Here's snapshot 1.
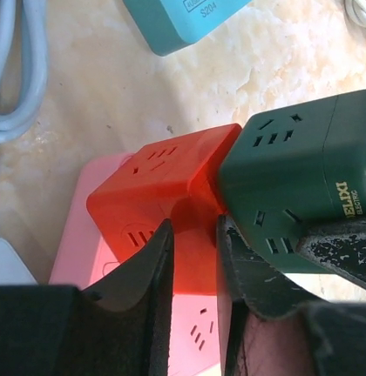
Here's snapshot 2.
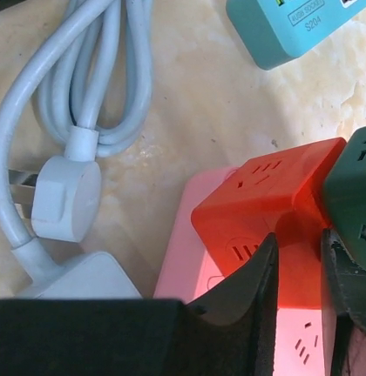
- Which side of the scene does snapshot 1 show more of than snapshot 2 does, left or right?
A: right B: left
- A
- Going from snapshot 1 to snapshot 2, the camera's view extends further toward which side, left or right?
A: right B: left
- B
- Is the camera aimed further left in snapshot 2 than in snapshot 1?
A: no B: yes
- B
